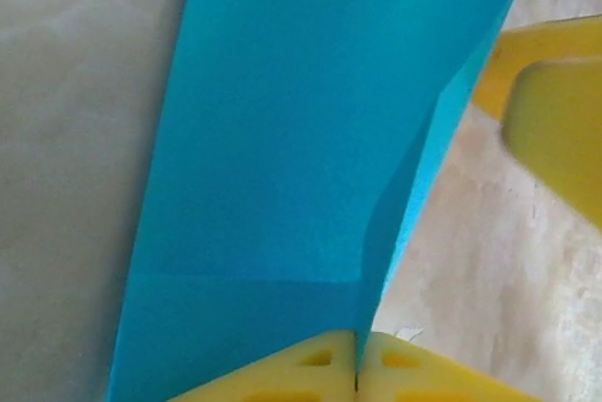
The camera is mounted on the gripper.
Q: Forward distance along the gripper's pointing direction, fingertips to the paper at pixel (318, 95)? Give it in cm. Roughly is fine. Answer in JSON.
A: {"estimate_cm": 5}
